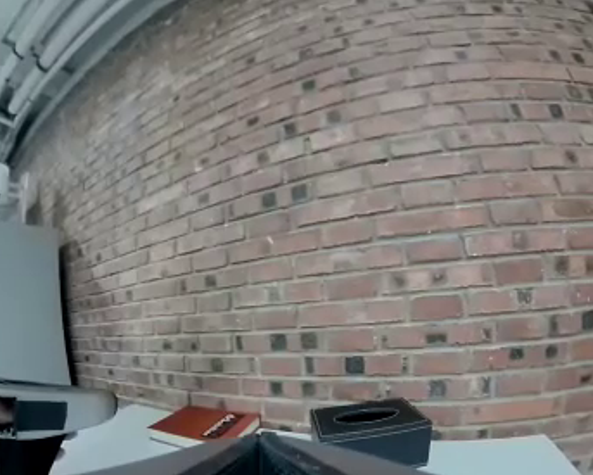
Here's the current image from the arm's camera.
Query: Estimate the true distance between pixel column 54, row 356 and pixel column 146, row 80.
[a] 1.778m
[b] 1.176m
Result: b
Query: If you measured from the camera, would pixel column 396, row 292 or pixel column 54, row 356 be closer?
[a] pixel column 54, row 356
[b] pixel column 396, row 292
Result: b
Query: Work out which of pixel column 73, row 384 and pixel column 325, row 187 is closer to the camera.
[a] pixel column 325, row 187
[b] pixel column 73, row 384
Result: a
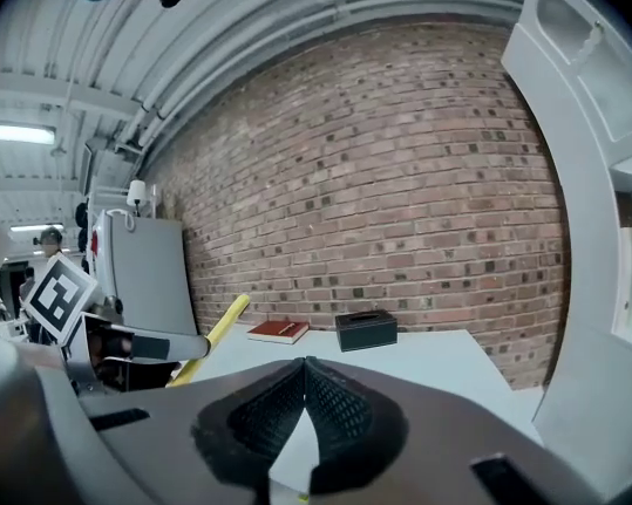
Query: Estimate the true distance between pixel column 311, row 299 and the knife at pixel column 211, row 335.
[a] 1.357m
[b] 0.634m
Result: b
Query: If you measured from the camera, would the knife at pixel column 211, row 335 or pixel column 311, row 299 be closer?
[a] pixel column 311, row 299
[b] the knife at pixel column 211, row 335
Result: b
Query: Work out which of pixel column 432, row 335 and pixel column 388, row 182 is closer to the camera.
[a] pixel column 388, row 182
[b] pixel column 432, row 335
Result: b
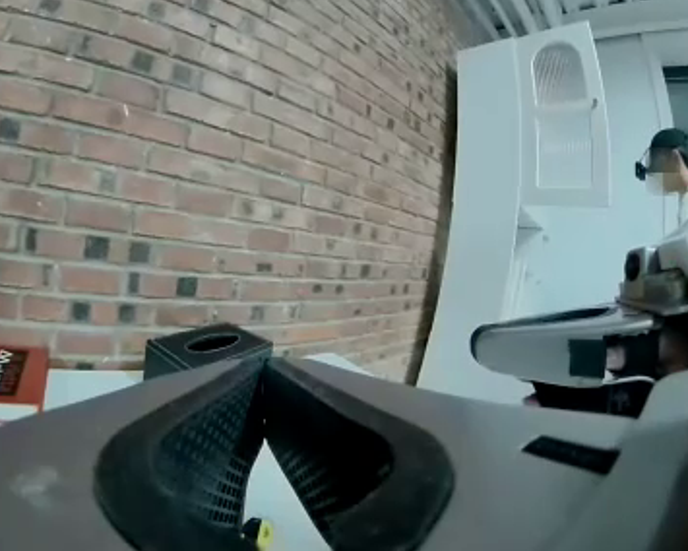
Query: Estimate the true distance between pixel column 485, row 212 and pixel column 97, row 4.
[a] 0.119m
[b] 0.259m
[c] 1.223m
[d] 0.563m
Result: c
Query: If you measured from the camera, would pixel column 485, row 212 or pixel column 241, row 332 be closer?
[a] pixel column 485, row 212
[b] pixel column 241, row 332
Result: b
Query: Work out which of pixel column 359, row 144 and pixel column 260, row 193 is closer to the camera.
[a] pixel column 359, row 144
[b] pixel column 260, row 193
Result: b
